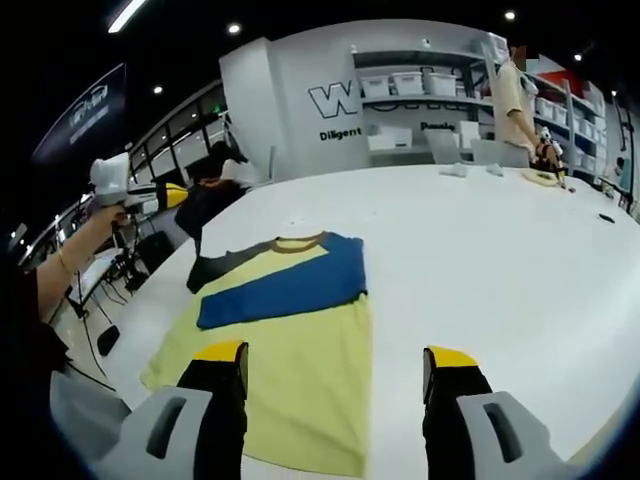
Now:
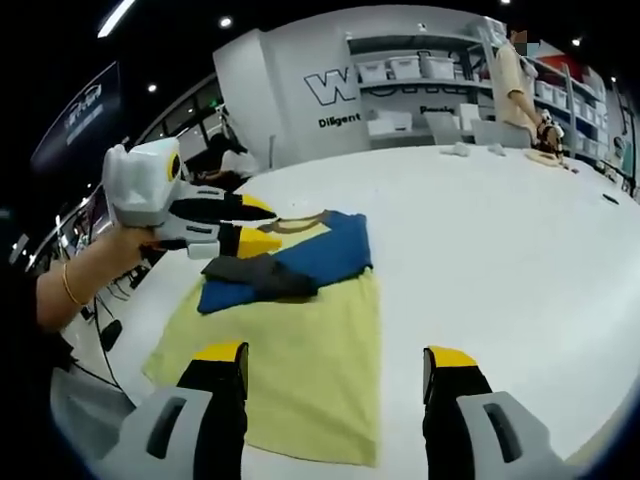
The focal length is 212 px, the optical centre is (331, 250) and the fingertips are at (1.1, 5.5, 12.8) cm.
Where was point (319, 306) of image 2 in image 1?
[314, 329]
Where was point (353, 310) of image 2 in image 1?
[347, 335]
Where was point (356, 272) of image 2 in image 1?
[351, 298]
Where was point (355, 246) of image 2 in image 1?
[351, 271]
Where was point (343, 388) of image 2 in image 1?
[335, 406]
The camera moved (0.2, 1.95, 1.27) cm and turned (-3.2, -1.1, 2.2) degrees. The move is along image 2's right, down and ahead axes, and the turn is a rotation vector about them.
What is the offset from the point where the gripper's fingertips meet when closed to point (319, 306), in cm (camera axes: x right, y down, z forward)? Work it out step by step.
In image 1: (314, 329)
Lens distortion: too large to triangulate
Estimated depth ≈ 26.1 cm
Right of the camera ≈ -1.5 cm
Down from the camera ≈ 7.1 cm
From the fingertips = (right, down, depth) - fingertips = (-1.5, 7.1, 26.1) - (1.1, 5.5, 12.8) = (-2.6, 1.6, 13.3) cm
Would closing now pinch that exact spot? no
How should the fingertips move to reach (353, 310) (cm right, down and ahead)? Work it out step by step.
In image 1: (347, 335)
Lens distortion: too large to triangulate
Estimated depth ≈ 24.3 cm
Right of the camera ≈ 2.6 cm
Down from the camera ≈ 7.1 cm
From the fingertips = (right, down, depth) - fingertips = (2.6, 7.1, 24.3) - (1.1, 5.5, 12.8) = (1.5, 1.6, 11.5) cm
Would closing now pinch that exact spot? no
